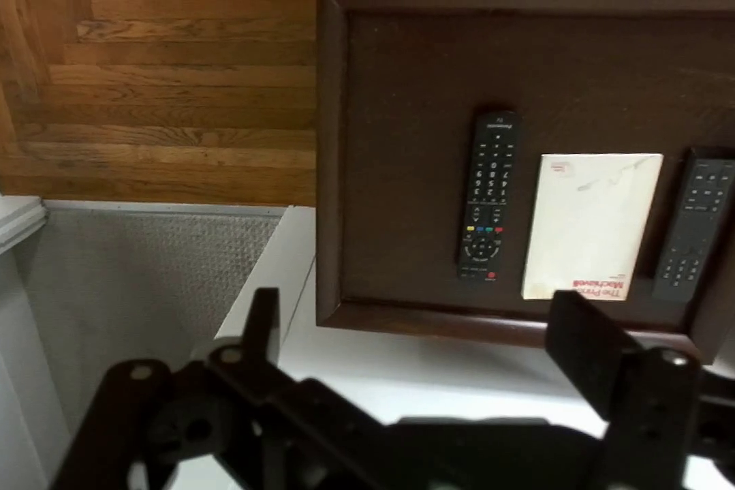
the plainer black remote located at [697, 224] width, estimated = 50 mm
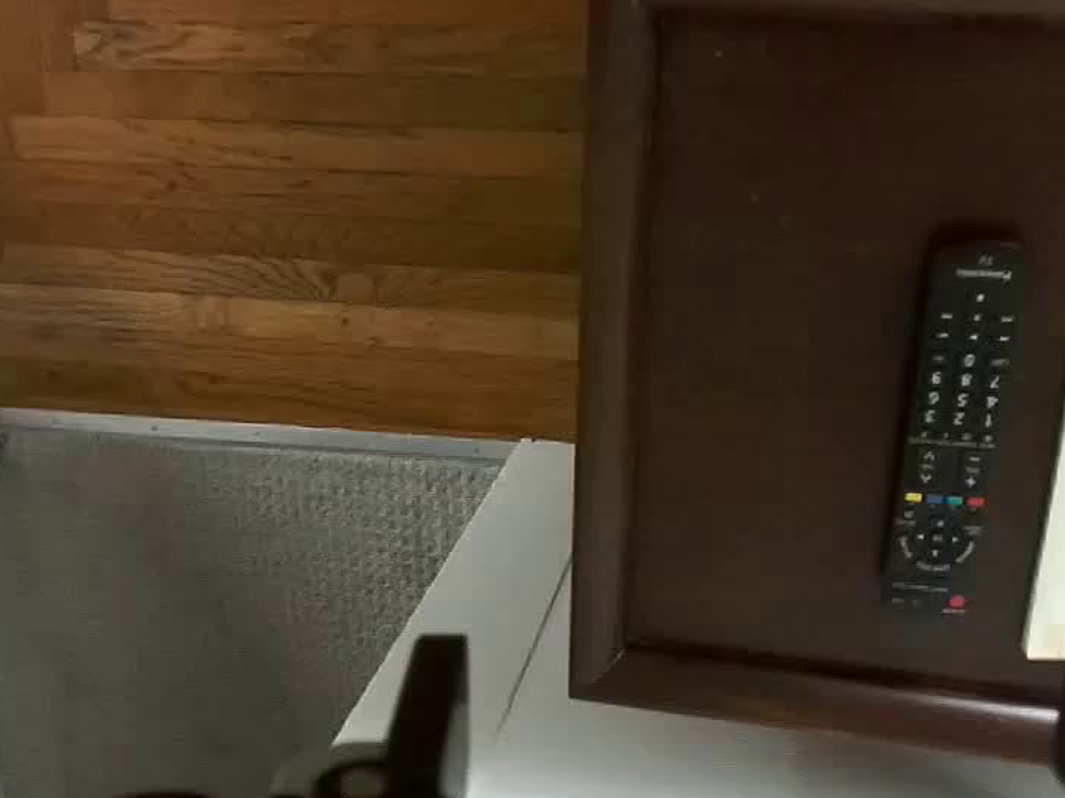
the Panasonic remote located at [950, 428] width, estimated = 48 mm
